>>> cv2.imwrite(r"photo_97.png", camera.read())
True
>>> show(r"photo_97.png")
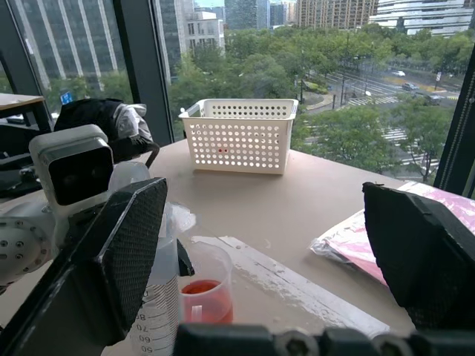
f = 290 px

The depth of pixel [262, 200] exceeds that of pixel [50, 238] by 27.9 cm.
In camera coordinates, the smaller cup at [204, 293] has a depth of 30.0 cm.
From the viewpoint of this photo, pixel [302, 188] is 56.9 cm away.
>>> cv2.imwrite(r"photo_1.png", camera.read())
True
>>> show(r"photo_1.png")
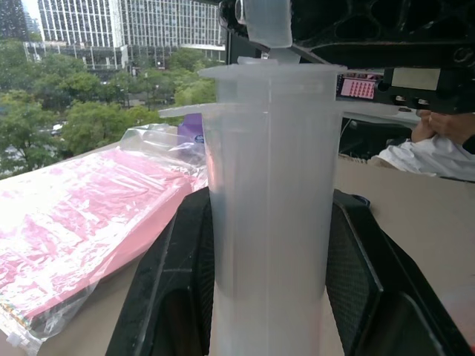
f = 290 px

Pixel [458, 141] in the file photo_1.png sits 87.2 cm from the camera.
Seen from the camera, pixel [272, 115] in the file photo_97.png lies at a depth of 72.5 cm.
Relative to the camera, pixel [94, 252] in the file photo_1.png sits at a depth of 28.2 cm.
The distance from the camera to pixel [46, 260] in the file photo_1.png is 26.8 cm.
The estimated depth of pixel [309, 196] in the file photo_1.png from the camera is 7.5 cm.
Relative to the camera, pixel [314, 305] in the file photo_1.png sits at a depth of 8.8 cm.
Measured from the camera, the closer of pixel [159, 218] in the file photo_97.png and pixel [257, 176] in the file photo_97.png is pixel [159, 218] in the file photo_97.png.
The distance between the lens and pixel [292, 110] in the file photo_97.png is 66.8 cm.
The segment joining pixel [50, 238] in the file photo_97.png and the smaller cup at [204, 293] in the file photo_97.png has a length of 15.5 cm.
